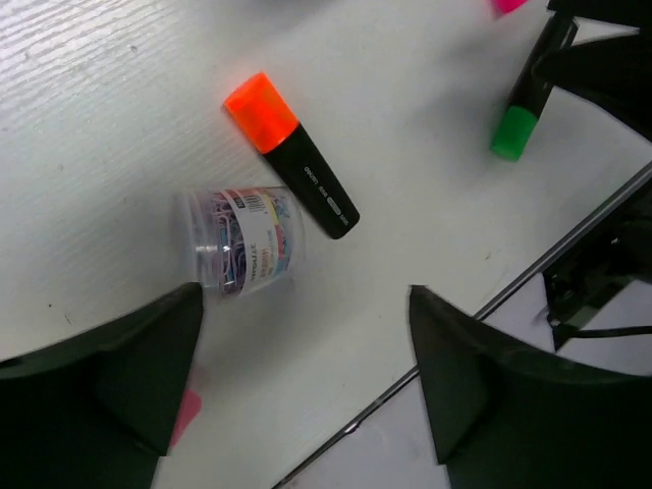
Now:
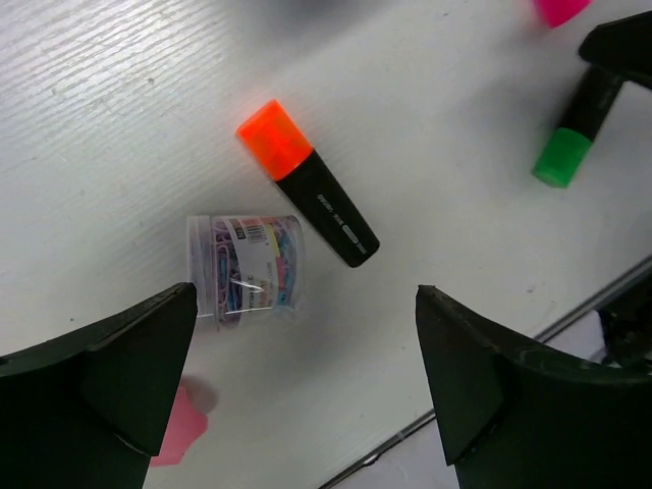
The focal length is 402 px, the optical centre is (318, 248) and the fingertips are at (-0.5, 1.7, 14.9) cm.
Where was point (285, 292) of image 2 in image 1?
[284, 259]
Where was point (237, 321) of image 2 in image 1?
[240, 290]
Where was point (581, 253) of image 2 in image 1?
[528, 221]
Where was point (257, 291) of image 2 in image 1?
[259, 259]
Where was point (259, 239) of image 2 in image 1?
[258, 208]
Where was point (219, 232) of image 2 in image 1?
[218, 202]
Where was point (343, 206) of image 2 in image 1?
[327, 179]
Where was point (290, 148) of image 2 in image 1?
[277, 121]
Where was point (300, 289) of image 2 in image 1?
[296, 256]
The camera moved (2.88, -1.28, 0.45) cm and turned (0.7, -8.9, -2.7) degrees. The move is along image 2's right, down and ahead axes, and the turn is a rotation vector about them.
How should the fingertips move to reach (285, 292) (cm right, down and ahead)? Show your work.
Match in image 1: (284, 259)
Lens distortion: small
Corrected for the turn = (284, 259) rotated by (-0.7, 8.9, 2.7) degrees = (346, 264)
Parallax in x = 346 - 285 = 61 px
Pixels from centre = 346 - 318 = 28 px
Depth = (focal length × move right - pixels from centre × move ahead) / parallax = (402 × 2.88 - 28 × 0.45) / 61 = (1157.76 - 12.6) / 61 = 1145.16 / 61 = 18.8 cm
Right of the camera = (x - centre x) × depth / focal length = (285 - 318) × 18.8 / 402 = -1.5 cm
Down from the camera = (y - centre y) × depth / focal length = (292 - 248) × 18.8 / 402 = 2.1 cm
Offset = (right, down, depth) - fingertips = (-1.5, 2.1, 18.8) - (-0.5, 1.7, 14.9) = (-1.0, 0.4, 3.9) cm
Between the fingers? no
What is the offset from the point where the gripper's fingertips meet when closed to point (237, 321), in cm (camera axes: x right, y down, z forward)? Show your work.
Match in image 1: (240, 290)
Lens distortion: small
Corrected for the turn = (240, 290) rotated by (-0.7, 8.9, 2.7) degrees = (301, 292)
Parallax in x = 301 - 237 = 64 px
Pixels from centre = 301 - 318 = -17 px
Depth = (focal length × move right - pixels from centre × move ahead) / parallax = (402 × 2.88 - (-17) × 0.45) / 64 = (1157.76 - (-7.65)) / 64 = 1165.41 / 64 = 18.2 cm
Right of the camera = (x - centre x) × depth / focal length = (237 - 318) × 18.2 / 402 = -3.7 cm
Down from the camera = (y - centre y) × depth / focal length = (321 - 248) × 18.2 / 402 = 3.3 cm
Offset = (right, down, depth) - fingertips = (-3.7, 3.3, 18.2) - (-0.5, 1.7, 14.9) = (-3.2, 1.6, 3.3) cm
Between the fingers? no
